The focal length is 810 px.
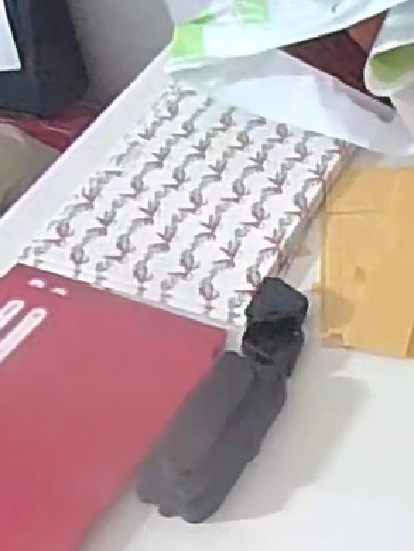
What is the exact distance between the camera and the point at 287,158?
2.201 ft

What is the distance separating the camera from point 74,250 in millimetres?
618

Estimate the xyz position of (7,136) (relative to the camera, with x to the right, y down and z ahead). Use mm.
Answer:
(-225, -158, 992)

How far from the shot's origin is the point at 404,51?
0.651m

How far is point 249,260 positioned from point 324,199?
0.089 meters

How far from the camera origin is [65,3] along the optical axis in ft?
3.484

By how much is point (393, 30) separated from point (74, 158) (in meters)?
0.289

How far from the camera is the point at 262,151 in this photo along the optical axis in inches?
26.89

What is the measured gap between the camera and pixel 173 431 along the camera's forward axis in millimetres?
468

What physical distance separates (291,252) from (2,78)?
59.4cm

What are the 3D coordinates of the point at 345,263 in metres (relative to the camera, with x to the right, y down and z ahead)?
(0.100, -0.009, 0.580)

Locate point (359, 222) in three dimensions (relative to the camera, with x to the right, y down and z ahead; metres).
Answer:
(0.116, -0.040, 0.610)

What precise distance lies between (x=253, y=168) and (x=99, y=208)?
12.6 centimetres

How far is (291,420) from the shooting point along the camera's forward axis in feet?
1.601

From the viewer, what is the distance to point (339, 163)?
661 mm

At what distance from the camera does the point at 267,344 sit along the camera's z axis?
52.3 centimetres

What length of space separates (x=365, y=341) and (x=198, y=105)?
0.308 meters

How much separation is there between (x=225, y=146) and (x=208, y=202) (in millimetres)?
79
